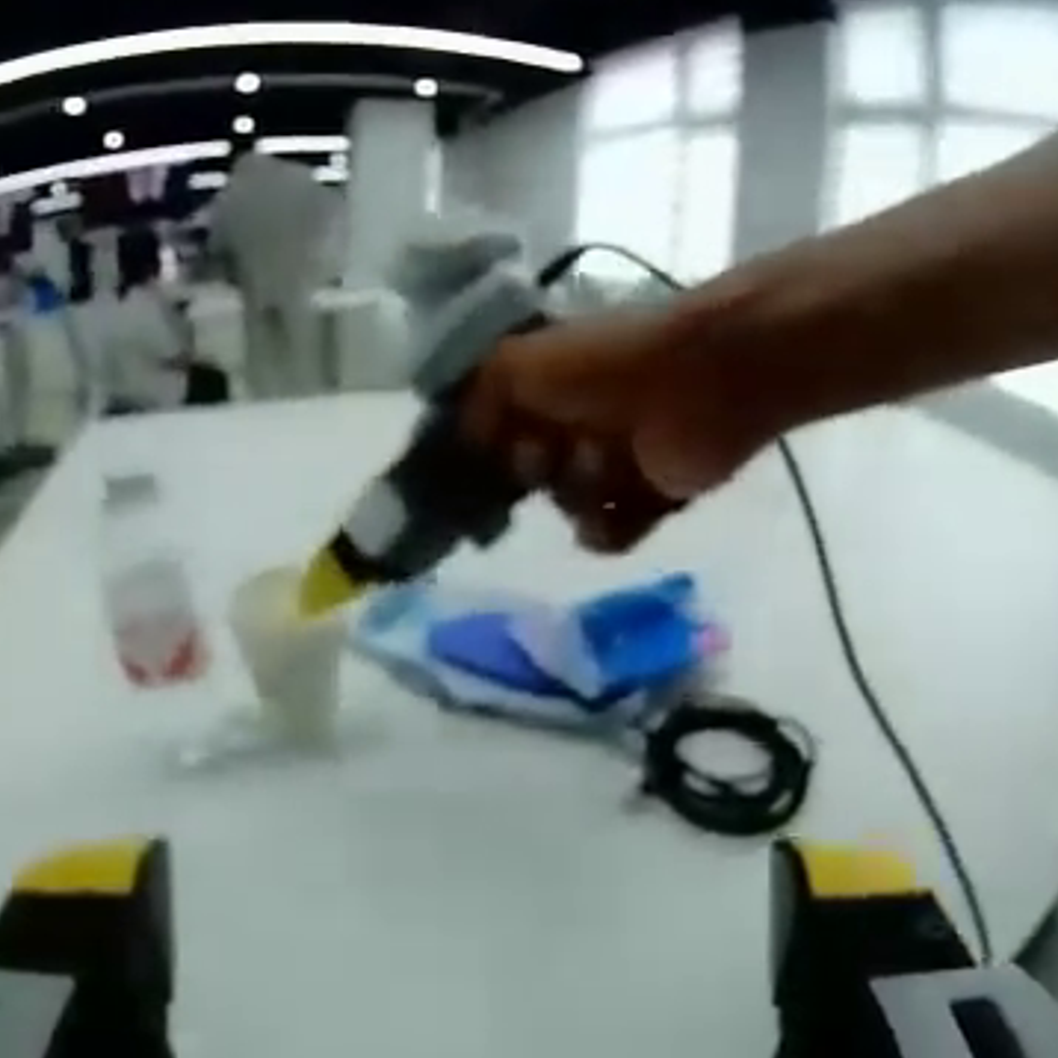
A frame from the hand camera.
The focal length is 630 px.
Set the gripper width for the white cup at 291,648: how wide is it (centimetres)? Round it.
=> About 6 cm.
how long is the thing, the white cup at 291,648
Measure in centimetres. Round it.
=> I'd put the white cup at 291,648 at 11 cm.
